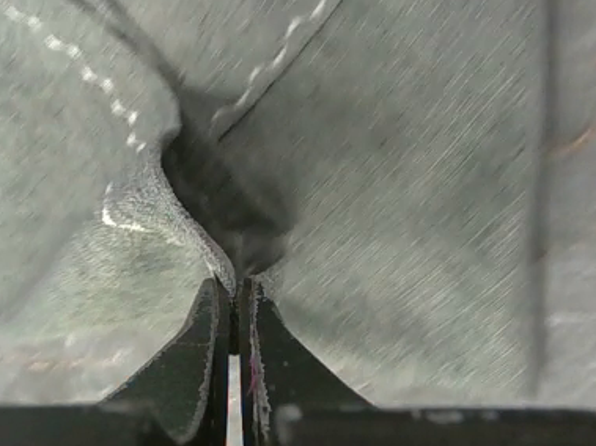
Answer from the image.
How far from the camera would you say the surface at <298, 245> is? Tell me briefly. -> About 9.1 in.
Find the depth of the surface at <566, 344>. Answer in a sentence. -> That's 7.9 in.
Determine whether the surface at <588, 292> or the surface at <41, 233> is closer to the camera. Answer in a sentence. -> The surface at <588, 292> is nearer.
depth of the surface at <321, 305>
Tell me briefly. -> Somewhere near 9.1 in.
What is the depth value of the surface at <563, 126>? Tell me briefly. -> Around 7.2 in.
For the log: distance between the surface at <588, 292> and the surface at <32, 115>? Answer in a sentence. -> My estimate is 9.3 in.
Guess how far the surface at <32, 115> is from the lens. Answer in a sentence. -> The depth is 10.8 in.
